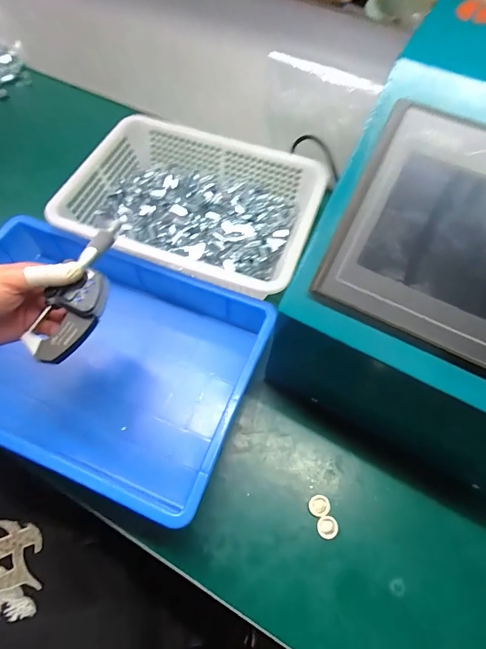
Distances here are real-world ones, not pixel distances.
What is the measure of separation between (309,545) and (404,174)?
0.349m

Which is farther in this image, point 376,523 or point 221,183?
point 221,183

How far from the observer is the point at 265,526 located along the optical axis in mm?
371

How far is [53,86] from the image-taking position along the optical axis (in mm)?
723

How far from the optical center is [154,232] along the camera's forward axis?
1.597 ft

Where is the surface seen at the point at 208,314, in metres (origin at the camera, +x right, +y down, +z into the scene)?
(-0.046, -0.013, 0.475)

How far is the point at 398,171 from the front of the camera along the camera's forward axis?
0.256m

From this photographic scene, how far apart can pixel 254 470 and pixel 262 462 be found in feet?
0.039

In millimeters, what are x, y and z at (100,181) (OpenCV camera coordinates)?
(-205, -206, 516)

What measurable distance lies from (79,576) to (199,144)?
1.827ft

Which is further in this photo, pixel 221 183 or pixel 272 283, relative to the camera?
pixel 221 183

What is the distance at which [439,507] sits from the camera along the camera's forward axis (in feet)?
1.224

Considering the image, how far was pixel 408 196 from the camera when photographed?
0.256 meters

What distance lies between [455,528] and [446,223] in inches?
12.15

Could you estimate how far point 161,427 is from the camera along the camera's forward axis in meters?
0.405

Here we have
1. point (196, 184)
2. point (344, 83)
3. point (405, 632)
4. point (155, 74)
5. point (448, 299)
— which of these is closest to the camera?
point (448, 299)

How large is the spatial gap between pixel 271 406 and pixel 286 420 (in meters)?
0.023

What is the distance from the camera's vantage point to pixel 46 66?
0.779 meters

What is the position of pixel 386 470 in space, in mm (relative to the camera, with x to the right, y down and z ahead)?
(156, 157, 388)

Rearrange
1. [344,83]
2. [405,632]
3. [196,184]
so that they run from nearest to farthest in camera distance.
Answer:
[405,632] → [344,83] → [196,184]

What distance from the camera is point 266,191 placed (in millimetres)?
542

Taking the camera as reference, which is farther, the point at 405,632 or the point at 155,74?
the point at 155,74

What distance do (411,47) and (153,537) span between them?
1.591 ft
